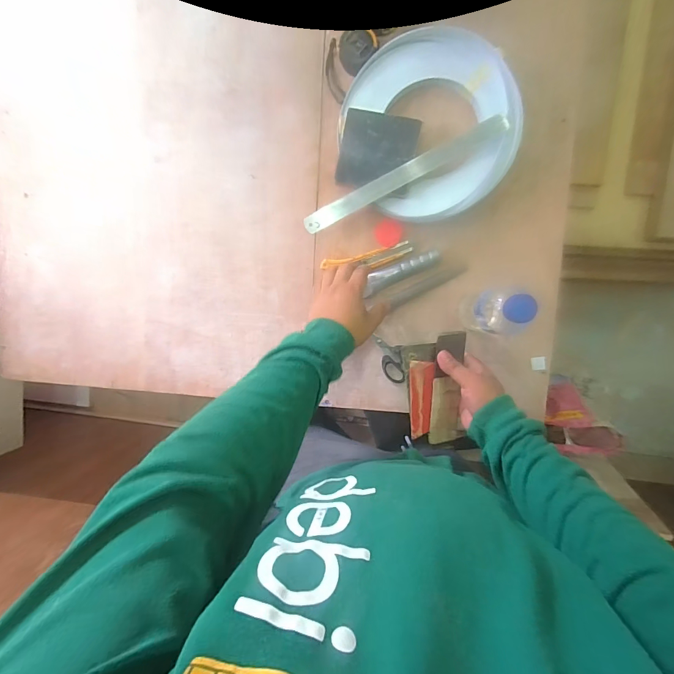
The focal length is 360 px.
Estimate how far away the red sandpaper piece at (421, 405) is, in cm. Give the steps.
Opposite edges: (421, 361), (416, 439)
Actual size ≈ 11.0 cm
Apparent size = √((421 − 416)² + (439 − 361)²) = 78 px
Depth = focal length × actual size / apparent size = 360 × 11.0 / 78 = 50.8 cm
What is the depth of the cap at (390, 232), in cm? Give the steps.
Opposite edges: (387, 218), (387, 247)
Actual size ≈ 4.7 cm
Apparent size = 247 − 218 = 29 px
Depth = focal length × actual size / apparent size = 360 × 4.7 / 29 = 58.3 cm
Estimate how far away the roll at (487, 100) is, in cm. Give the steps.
Opposite edges: (430, 25), (430, 221)
Actual size ≈ 29.5 cm
Apparent size = 221 − 25 = 196 px
Depth = focal length × actual size / apparent size = 360 × 29.5 / 196 = 54.2 cm
